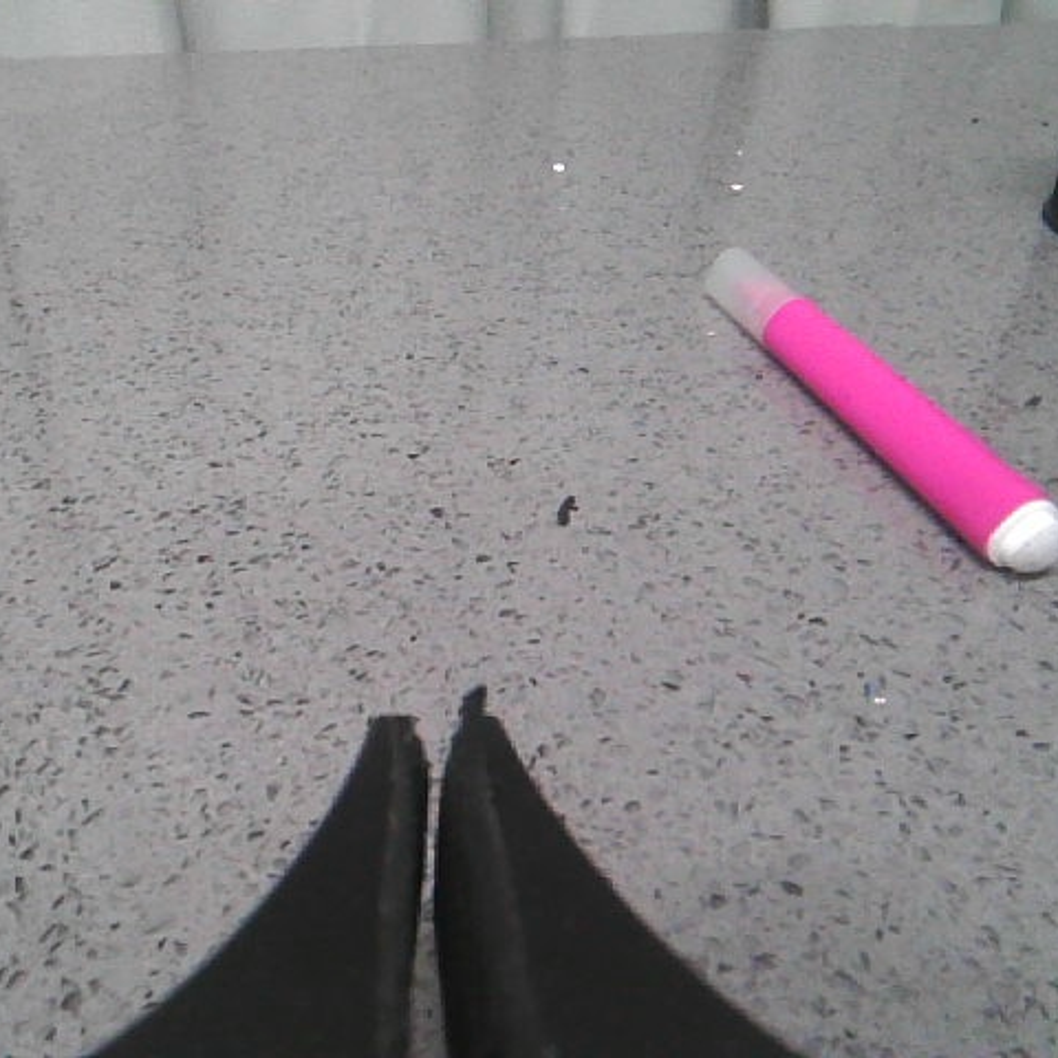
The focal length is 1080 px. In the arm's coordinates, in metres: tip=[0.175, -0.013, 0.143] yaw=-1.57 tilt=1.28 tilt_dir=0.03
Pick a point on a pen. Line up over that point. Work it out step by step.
Pen: pixel (990, 501)
Where the gripper would land: (453, 1007)
Error right in the image: about 0.104 m
Error up in the image: about 0.092 m
Image right, in the arm's axes = (cos(yaw), sin(yaw)) = (cos(-1.57), sin(-1.57)) = (0.001, -1.000)
Image up, in the arm's axes = (-sin(yaw), cos(yaw)) = (1.000, 0.001)
Move = error right * image right + error up * image up = 0.104 * (0.001, -1.000) + 0.092 * (1.000, 0.001) = (0.092, -0.104) m
Target = tip + move = (0.175, -0.013) + (0.092, -0.104) = (0.267, -0.117) m
Distance to move = sqrt(0.092^2 + (-0.104)^2) = 0.139 m
Already lined up (within 0.02 m)? 0.139 >= 0.02, so no
